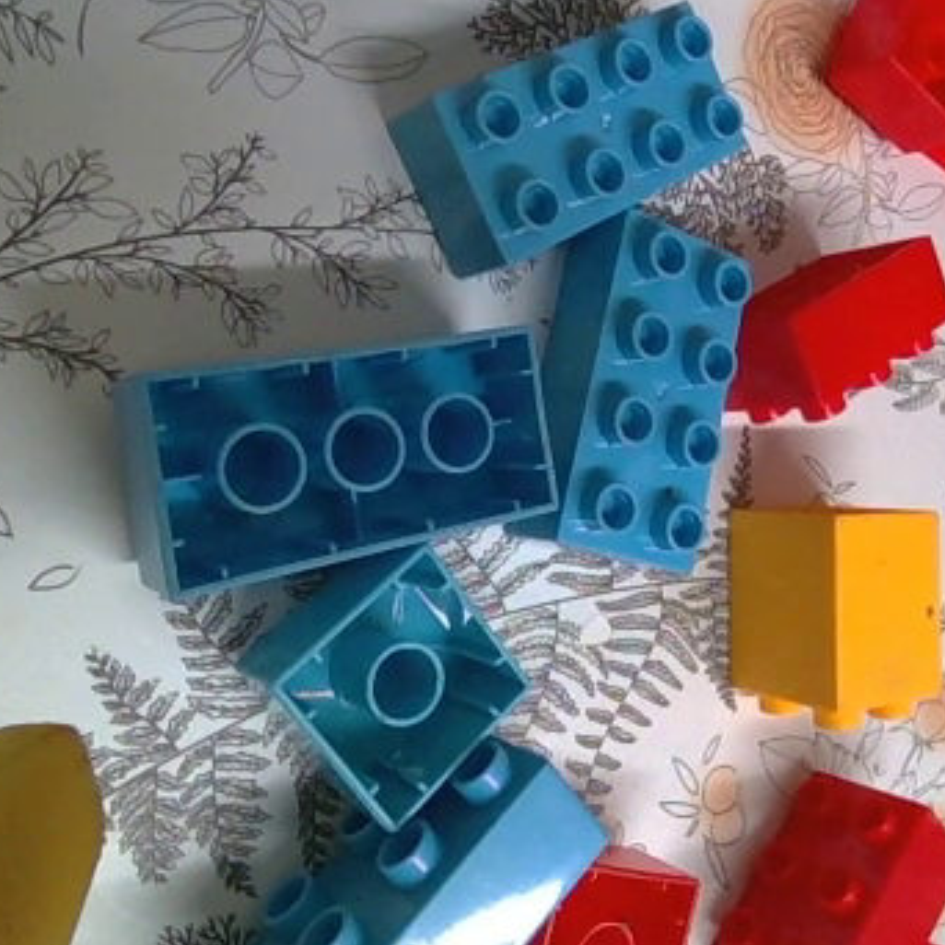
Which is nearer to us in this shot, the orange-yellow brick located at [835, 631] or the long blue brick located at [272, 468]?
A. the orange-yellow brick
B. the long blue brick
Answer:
B
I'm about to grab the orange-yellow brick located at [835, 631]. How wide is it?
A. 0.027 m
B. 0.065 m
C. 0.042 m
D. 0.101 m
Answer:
C
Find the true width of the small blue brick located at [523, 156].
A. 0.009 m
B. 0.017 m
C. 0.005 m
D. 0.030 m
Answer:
D
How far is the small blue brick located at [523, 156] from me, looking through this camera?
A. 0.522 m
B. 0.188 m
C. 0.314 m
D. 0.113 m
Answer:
B
